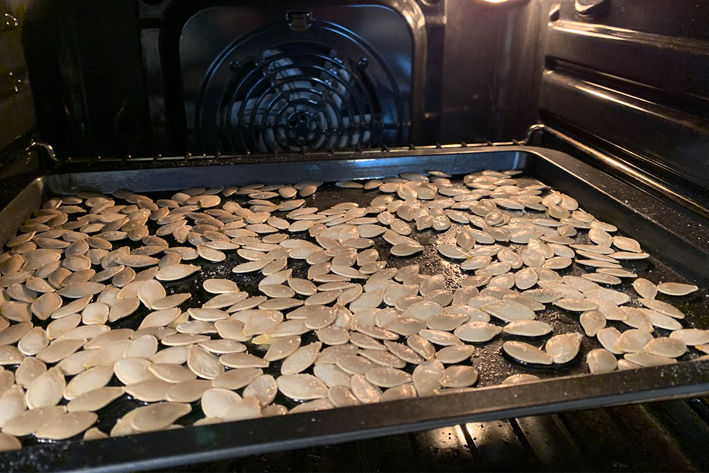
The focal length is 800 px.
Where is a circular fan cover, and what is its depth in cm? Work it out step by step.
Pixel: (298, 95)
Opposite edges: (198, 100), (397, 92)
Span in pixels = √((397 - 198)² + (100 - 92)²) = 199 px
Real span ≈ 18.7 cm
Depth = focal length × real span / span in pixels = 800 × 18.7 / 199 = 75.2 cm
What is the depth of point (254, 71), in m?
0.734
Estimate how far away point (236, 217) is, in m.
0.652
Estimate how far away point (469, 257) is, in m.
0.600
